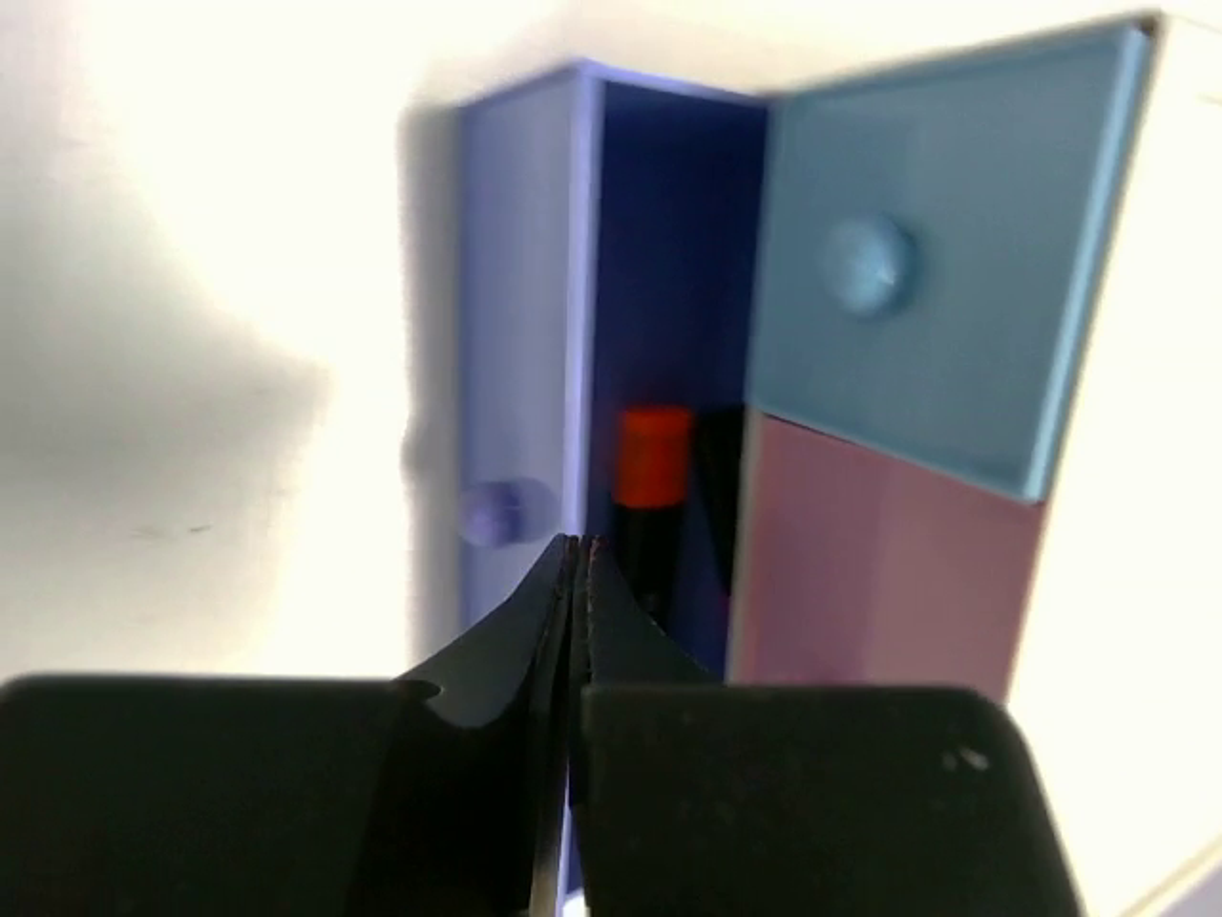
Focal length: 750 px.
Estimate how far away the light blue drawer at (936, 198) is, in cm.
13.6
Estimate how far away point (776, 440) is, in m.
0.186
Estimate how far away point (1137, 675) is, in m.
0.171
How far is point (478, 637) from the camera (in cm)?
9.3
